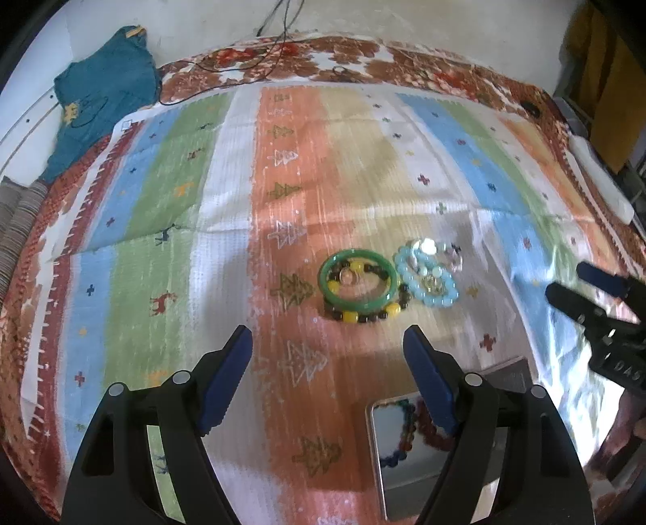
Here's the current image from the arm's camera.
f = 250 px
Relative to the camera, the spot at pixel (389, 417) sits at a depth of 178mm.
The vector from the spot at pixel (487, 166) to the spot at pixel (390, 411) has a length of 427mm.
Looking through the camera, the spot at pixel (130, 209) is about 265mm away.
In camera coordinates, the spot at pixel (390, 411) has a depth of 180mm.
The camera is separated from the spot at pixel (487, 166) by 359mm.
Looking through the camera, the spot at pixel (504, 368) is about 145mm away.
